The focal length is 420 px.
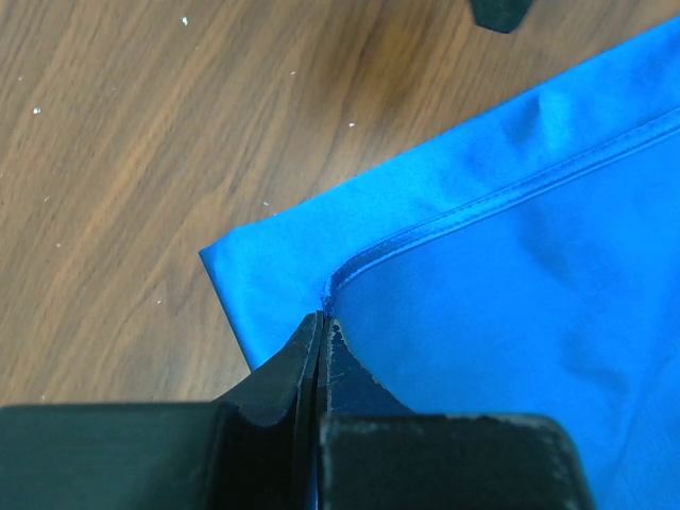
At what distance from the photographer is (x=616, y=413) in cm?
16.3

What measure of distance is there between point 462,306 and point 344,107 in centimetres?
10.2

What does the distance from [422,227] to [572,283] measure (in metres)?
0.065

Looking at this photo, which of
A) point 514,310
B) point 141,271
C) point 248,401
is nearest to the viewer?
point 248,401

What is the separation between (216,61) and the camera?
195 millimetres

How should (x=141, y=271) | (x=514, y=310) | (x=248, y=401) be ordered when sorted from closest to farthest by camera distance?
(x=248, y=401)
(x=514, y=310)
(x=141, y=271)

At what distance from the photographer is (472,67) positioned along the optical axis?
0.182m

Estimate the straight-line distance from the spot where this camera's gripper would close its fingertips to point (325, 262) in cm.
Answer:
3.5

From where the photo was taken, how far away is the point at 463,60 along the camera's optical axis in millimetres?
183

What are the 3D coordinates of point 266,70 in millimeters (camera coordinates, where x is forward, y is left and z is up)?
(192, 38, 87)

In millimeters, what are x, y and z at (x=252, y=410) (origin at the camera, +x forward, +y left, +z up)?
(69, 16, -26)

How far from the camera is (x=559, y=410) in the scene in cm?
16.5

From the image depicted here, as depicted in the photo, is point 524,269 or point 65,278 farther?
point 65,278

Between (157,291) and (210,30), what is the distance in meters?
0.127

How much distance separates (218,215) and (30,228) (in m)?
0.095

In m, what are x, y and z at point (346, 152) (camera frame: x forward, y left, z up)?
(0.185, 0.000, 0.047)

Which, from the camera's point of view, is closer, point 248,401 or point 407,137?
point 248,401

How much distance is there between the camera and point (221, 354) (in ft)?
0.600

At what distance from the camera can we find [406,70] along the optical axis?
0.607 ft

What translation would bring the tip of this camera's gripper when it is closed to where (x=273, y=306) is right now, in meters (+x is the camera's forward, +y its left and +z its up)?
(0.028, 0.023, 0.004)

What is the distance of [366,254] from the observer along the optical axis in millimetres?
175

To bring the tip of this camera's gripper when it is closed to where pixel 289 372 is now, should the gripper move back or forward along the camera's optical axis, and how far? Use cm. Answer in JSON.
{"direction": "back", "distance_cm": 5.6}

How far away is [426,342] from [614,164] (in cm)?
10.7

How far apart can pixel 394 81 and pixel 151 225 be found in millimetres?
129

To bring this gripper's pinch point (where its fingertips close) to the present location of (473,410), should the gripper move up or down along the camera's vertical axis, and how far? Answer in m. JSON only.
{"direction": "down", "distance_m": 0.038}

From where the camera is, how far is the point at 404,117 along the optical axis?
183 millimetres

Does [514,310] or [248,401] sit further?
[514,310]
